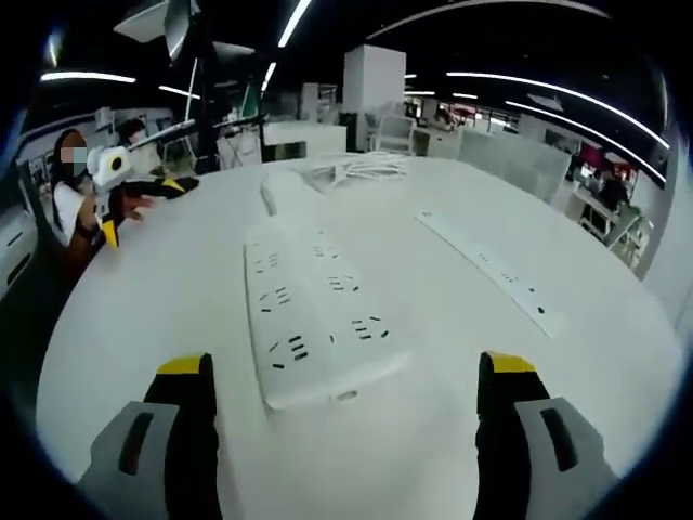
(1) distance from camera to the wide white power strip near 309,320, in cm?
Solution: 13.7
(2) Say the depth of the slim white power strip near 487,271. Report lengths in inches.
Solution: 9.1
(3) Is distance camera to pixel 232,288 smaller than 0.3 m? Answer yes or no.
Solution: Yes.
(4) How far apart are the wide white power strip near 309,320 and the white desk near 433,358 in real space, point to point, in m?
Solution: 0.093
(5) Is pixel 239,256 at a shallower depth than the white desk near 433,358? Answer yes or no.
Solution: No.
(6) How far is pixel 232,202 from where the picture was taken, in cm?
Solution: 37.4
